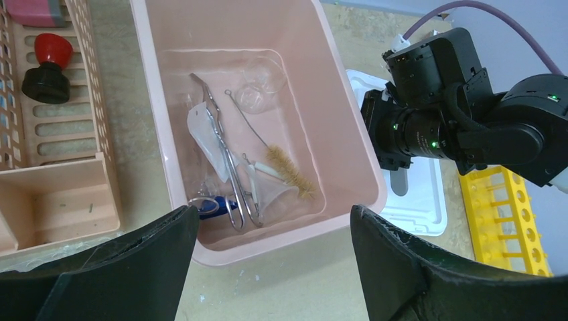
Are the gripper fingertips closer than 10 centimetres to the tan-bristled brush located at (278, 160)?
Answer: No
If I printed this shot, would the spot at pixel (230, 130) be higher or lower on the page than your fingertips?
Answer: Higher
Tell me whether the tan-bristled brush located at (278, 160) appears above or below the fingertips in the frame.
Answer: Above
